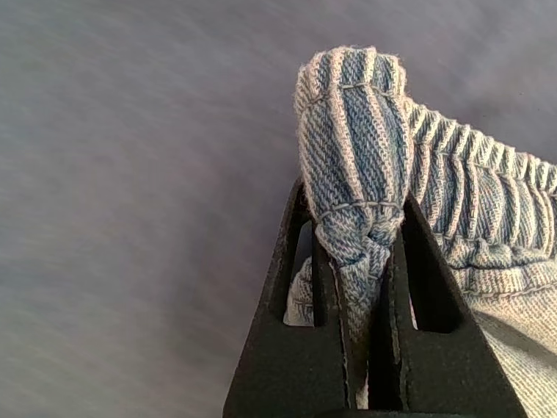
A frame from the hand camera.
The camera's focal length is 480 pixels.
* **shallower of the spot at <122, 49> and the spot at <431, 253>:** spot at <431, 253>
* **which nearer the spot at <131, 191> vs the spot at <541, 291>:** spot at <541, 291>
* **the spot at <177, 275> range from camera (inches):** 6.9
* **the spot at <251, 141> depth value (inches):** 6.9
